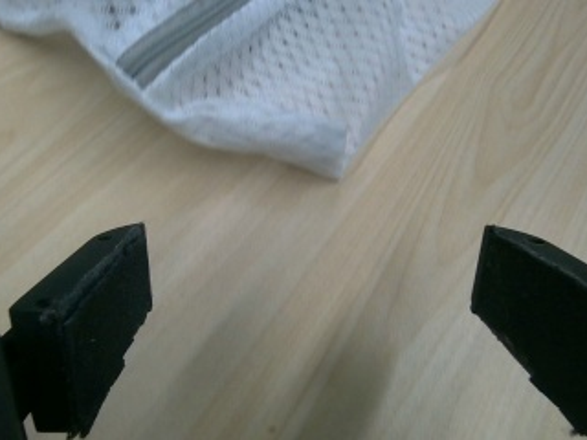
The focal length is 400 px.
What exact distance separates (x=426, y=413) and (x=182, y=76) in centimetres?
15.7

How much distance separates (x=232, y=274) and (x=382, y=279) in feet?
0.173

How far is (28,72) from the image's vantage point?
0.572 feet

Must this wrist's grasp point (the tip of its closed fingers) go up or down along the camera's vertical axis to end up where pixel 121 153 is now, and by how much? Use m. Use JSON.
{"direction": "up", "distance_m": 0.035}

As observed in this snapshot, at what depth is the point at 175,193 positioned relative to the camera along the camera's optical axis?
0.151 meters

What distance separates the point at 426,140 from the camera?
174mm

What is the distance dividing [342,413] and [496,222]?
0.094m

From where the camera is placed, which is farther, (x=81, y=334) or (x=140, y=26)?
(x=140, y=26)

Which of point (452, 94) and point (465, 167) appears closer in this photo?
point (465, 167)

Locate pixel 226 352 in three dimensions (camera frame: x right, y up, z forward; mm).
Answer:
(-21, -42, 125)

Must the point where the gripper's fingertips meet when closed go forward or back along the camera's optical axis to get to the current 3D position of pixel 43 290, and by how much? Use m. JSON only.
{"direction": "back", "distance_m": 0.049}

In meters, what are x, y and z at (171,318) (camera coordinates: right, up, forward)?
(-0.040, -0.032, 0.128)

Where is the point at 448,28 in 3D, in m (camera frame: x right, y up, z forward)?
(0.082, 0.102, 0.214)

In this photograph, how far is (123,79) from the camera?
0.532 feet

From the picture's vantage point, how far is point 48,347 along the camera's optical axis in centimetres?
6.0

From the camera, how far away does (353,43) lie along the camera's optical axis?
20.0 centimetres

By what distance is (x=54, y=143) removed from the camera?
0.157 metres

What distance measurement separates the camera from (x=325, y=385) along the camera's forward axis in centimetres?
12.3

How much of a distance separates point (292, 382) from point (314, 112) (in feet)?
0.366

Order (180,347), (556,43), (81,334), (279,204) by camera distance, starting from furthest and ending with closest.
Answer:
(556,43)
(279,204)
(180,347)
(81,334)

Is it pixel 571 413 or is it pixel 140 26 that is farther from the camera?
pixel 140 26

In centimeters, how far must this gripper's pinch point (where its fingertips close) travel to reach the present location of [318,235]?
3.4

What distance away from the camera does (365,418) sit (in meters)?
0.119

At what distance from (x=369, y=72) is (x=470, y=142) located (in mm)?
57

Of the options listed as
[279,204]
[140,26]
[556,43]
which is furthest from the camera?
[556,43]

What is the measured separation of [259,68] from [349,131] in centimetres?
5.4

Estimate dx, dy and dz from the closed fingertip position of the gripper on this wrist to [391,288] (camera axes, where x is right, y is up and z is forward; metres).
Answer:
(0.029, -0.016, 0.026)
